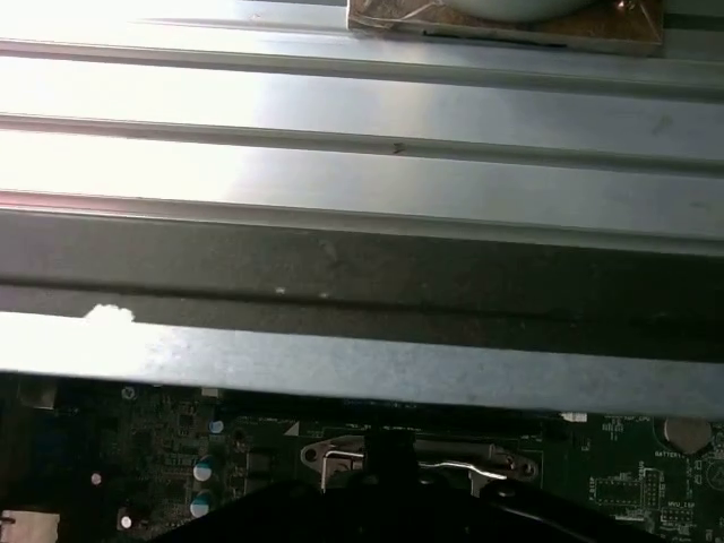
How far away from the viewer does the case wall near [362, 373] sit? 52 millimeters
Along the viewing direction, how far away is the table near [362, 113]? 230 millimeters
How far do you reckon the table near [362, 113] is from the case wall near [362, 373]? 201 millimeters
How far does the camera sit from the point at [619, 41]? 223 millimeters
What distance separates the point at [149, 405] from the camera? 197 millimeters
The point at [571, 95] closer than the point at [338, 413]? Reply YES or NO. NO
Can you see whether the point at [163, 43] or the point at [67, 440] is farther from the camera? the point at [163, 43]
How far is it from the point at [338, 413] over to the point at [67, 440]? 118 millimeters
